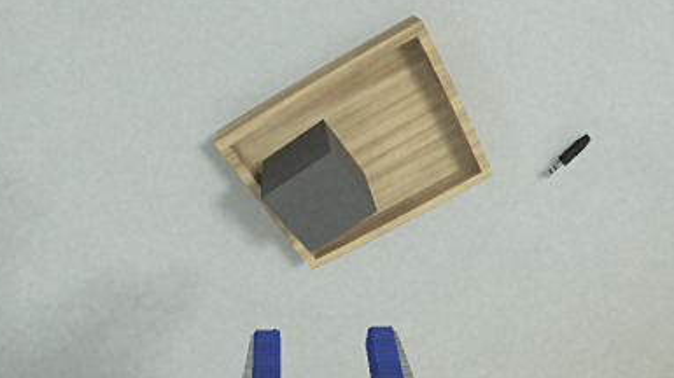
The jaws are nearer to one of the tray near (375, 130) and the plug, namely the tray.
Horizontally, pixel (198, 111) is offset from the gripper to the left.
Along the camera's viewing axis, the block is 8.6 in out.
